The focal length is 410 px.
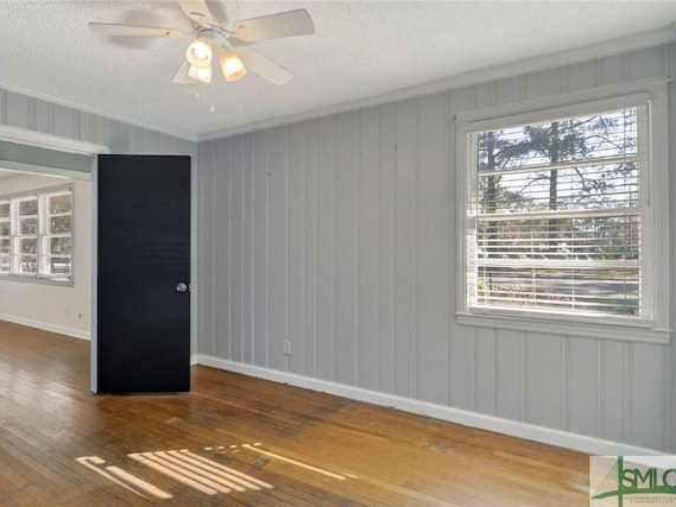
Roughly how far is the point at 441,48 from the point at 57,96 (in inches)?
115

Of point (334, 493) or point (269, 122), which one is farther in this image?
point (269, 122)

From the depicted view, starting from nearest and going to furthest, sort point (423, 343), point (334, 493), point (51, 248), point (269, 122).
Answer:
1. point (334, 493)
2. point (423, 343)
3. point (269, 122)
4. point (51, 248)

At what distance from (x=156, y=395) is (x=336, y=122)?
282cm

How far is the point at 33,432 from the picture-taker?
107 inches

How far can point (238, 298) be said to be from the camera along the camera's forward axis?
4070 millimetres

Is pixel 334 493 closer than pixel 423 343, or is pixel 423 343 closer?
pixel 334 493

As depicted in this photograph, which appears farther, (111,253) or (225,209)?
(225,209)

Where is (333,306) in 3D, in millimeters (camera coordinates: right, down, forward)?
(-43, 463, 3517)

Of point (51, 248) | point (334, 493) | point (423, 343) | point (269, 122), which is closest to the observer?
point (334, 493)

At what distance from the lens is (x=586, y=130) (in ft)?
8.37

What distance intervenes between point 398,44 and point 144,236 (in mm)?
2615

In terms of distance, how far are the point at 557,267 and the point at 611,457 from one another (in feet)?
3.81

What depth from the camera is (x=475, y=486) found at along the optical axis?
7.10ft

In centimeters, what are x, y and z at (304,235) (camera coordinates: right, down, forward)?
(-30, -16, 366)

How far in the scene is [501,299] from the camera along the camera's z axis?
9.29ft

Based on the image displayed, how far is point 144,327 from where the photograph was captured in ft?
11.7

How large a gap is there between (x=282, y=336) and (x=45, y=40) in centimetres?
276

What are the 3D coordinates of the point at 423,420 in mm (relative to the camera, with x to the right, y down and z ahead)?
(624, 1225, 2981)

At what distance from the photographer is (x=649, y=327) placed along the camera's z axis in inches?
93.0

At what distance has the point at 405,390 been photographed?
3171mm

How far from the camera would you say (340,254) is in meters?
3.48

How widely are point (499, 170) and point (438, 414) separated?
1.82 metres
